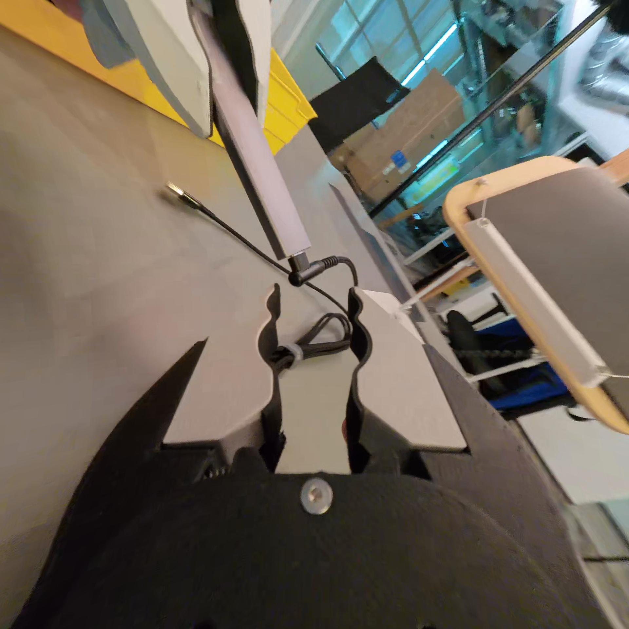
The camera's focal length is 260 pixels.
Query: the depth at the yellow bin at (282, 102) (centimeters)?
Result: 31.1 centimetres.
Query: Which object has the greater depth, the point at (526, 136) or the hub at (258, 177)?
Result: The point at (526, 136).
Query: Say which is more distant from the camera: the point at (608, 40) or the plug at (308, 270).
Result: The point at (608, 40).
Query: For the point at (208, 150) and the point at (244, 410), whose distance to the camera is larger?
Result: The point at (208, 150).
